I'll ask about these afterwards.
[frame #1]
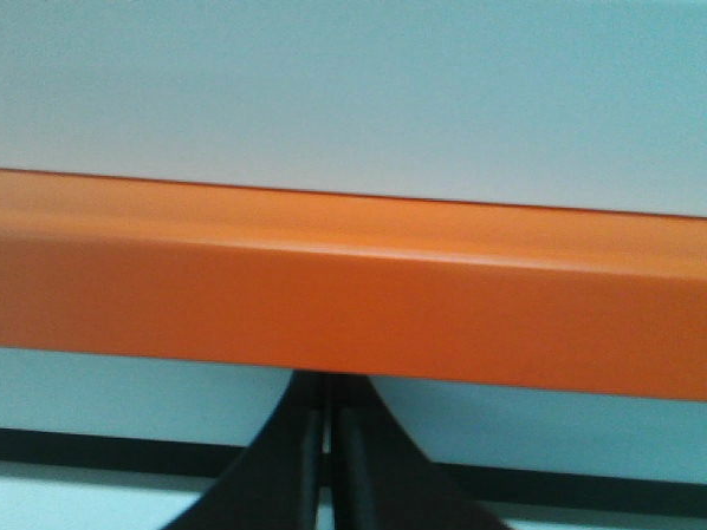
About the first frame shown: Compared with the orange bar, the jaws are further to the left in the image.
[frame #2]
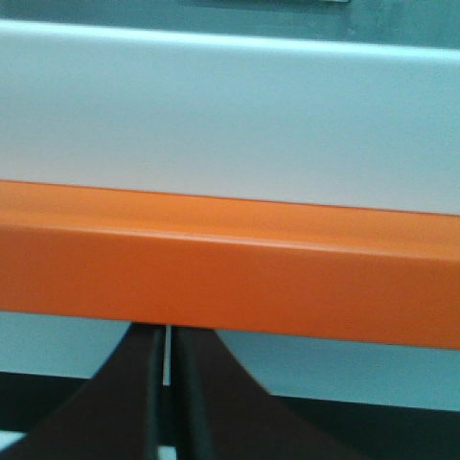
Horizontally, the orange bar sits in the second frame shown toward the right.
